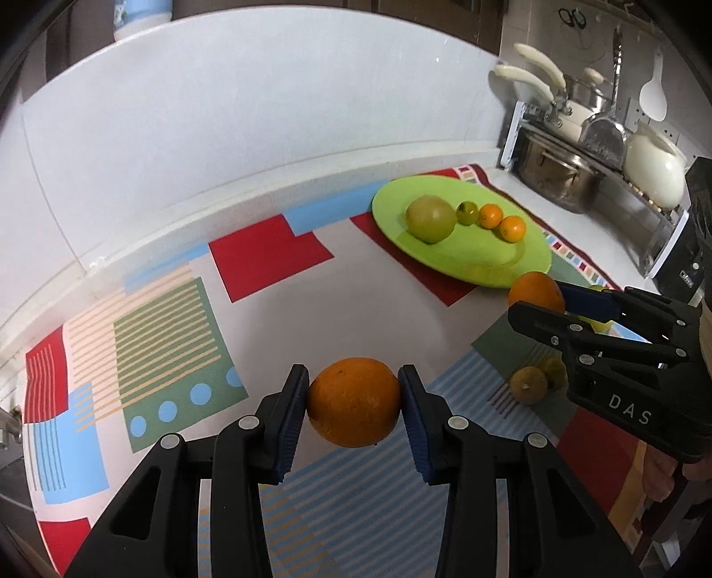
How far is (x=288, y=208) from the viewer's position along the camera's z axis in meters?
0.29

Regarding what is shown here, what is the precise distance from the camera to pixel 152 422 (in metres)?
0.14

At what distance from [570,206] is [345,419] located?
1.868 feet

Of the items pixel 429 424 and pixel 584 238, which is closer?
pixel 429 424

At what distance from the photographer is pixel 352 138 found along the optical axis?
11.41 inches

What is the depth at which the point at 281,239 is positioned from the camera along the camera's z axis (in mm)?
265

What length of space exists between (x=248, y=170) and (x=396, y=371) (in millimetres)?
240

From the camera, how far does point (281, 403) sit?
0.281ft

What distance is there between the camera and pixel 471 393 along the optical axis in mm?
173

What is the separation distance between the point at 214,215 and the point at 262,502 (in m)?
0.25

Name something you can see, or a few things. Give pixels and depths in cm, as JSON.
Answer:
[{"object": "orange", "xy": [354, 401], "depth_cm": 9.4}]

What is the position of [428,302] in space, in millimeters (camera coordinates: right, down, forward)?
(64, 0, 226)

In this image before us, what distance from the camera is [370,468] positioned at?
0.462 feet

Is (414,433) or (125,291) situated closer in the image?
(414,433)

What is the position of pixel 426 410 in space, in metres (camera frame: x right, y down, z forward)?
(0.024, 0.035, 0.082)

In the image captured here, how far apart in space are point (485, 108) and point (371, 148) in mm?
274

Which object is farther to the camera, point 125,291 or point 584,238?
point 584,238

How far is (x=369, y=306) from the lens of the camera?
0.22 m
